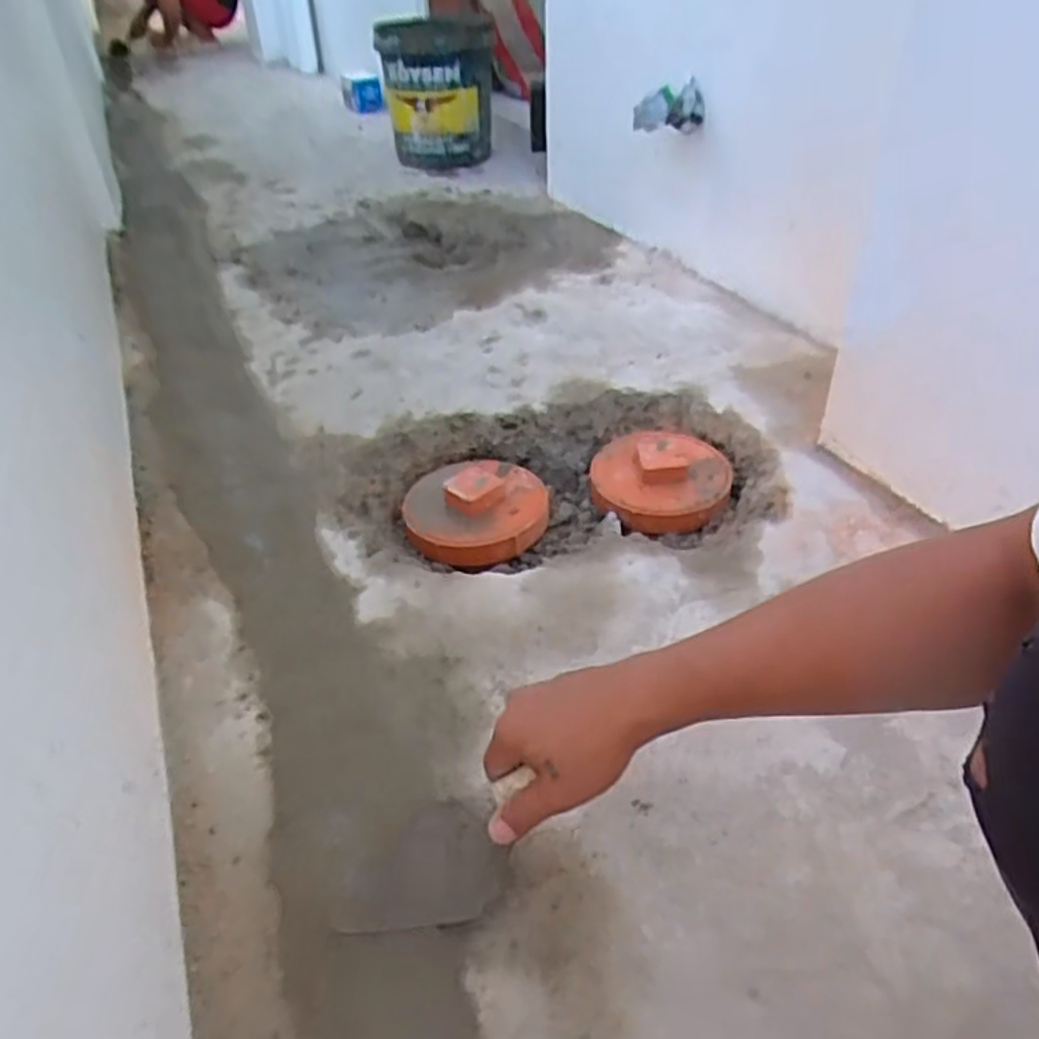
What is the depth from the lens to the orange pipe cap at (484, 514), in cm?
96.0
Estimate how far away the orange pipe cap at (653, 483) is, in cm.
99.6
